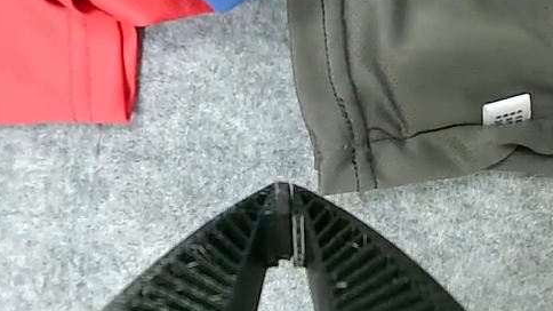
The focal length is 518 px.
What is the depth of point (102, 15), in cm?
18.4
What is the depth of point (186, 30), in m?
0.192
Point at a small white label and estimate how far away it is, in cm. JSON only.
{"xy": [507, 108], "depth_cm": 18.6}
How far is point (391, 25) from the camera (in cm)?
18.4
